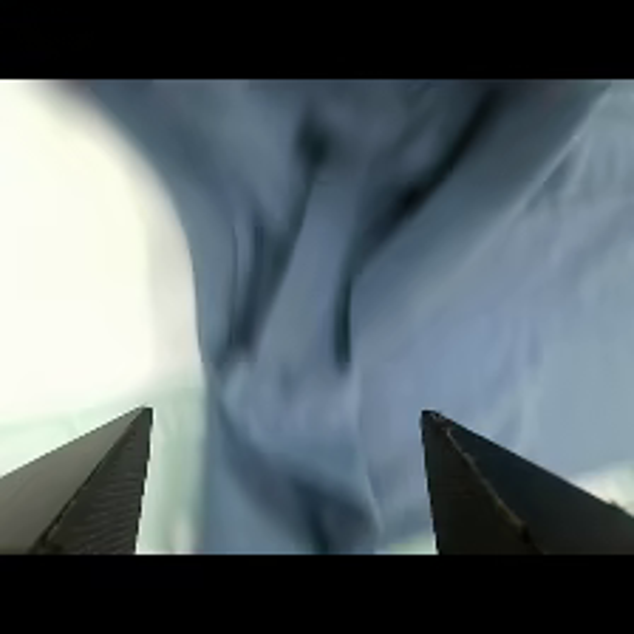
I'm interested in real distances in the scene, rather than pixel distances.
### What's the distance between the spot at (86, 145) and the spot at (440, 176)?
16.2 cm.

### Camera distance of the spot at (75, 527)?
8.4 cm.

### How far away from the viewer does the spot at (131, 360) sit?
25.7 cm.

### I need to know which of the spot at (601, 366) and the spot at (86, 145) is farther from the camera.
The spot at (601, 366).

### More than 40 cm between the camera and the spot at (55, 360)?
Nope.

### Along the viewing direction, how far away is the spot at (440, 176)?
31.2 cm.

### does the spot at (69, 142) exceed 10 cm in distance from the camera
Yep.

